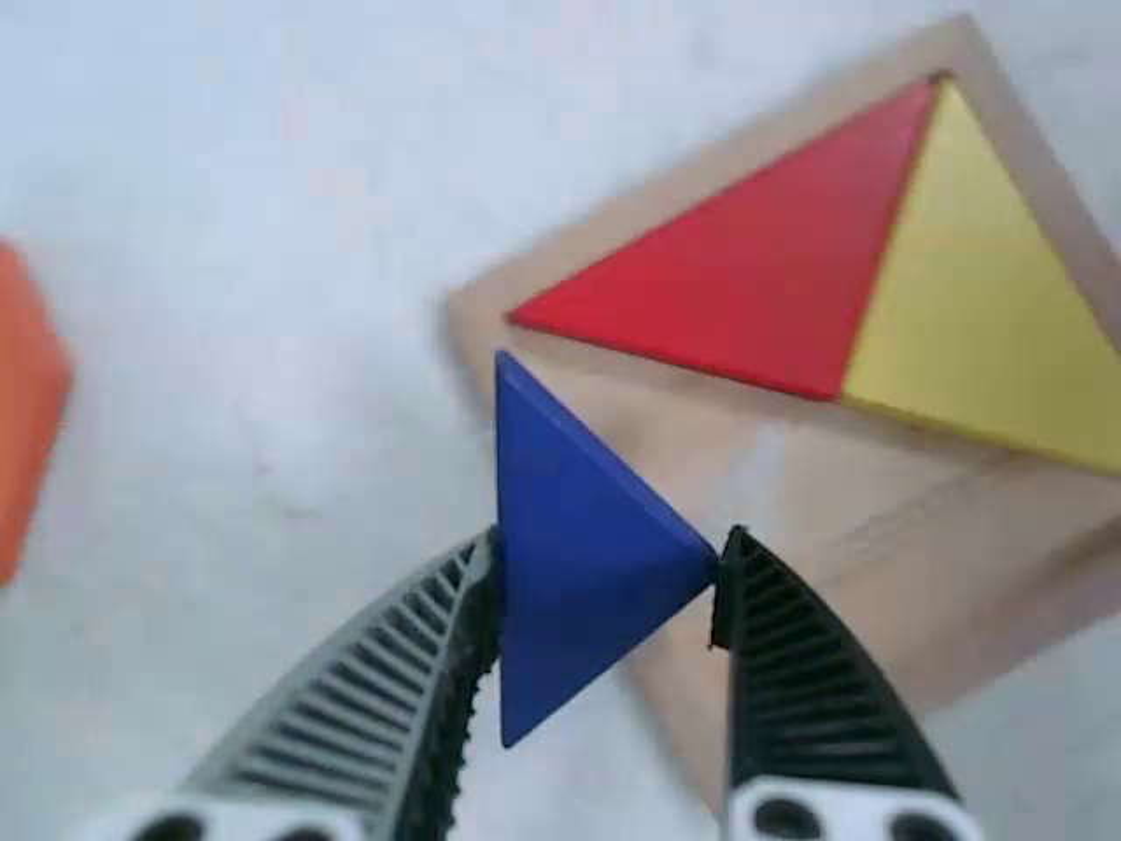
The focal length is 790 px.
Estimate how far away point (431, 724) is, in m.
0.088
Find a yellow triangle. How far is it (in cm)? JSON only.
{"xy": [972, 323], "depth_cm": 16.0}
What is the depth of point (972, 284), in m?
0.160
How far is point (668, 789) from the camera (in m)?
0.164
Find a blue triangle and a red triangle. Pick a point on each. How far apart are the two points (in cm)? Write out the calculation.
Blue triangle: at (578, 545), depth: about 11.7 cm
Red triangle: at (754, 263), depth: about 16.5 cm
Offset across the image: about 6.4 cm
Depth offset = 16.5 - 11.7 = 4.8 cm
Straight-line distance = sqrt(offset across the image^2 + depth offset^2) = sqrt(6.4^2 + 4.8^2) = 8.0 cm
